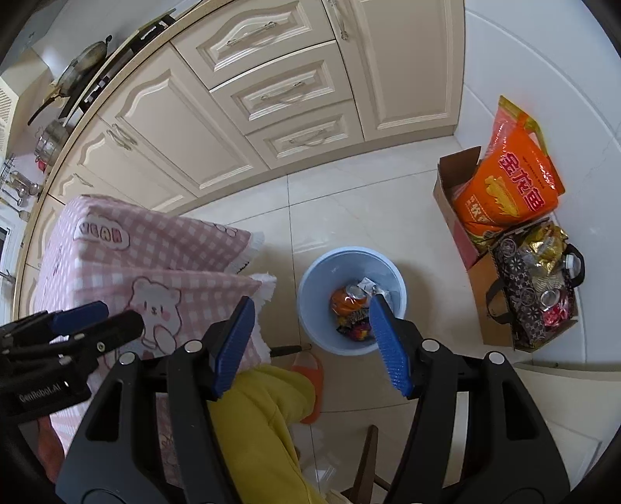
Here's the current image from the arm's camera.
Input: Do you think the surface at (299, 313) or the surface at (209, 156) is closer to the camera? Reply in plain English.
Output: It looks like the surface at (299, 313) is nearer.
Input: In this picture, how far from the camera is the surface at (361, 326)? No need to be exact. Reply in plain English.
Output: Estimated at 669 mm.
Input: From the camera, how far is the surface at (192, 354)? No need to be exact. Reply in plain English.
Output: 69 mm.
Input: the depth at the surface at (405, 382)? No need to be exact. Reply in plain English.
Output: Its depth is about 66 mm.
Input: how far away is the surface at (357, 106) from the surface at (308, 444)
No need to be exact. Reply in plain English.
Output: Around 1153 mm.
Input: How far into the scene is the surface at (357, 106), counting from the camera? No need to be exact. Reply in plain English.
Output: The camera is 704 mm from the surface at (357, 106).
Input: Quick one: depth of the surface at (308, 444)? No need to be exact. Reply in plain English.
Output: Maybe 588 mm.
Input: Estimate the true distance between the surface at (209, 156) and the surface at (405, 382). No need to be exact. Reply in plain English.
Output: Close to 955 mm.
